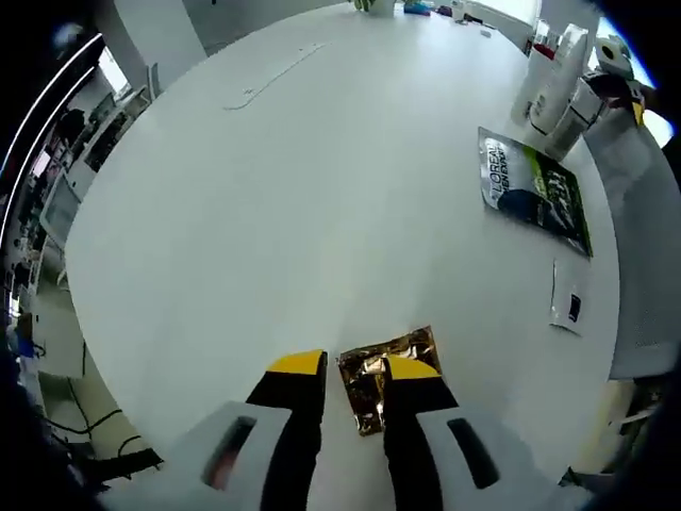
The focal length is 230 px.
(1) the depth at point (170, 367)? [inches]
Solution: Point (170, 367) sits about 5.4 inches away.
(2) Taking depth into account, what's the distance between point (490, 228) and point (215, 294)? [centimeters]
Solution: Roughly 22.8 centimeters in a straight line.
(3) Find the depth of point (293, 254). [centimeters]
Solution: The depth is 16.3 centimeters.
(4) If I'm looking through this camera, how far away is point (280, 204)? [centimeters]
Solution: It's 18.0 centimeters away.
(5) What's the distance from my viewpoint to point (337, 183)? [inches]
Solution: Roughly 7.1 inches from the viewpoint.
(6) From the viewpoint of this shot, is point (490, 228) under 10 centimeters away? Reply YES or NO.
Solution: NO.
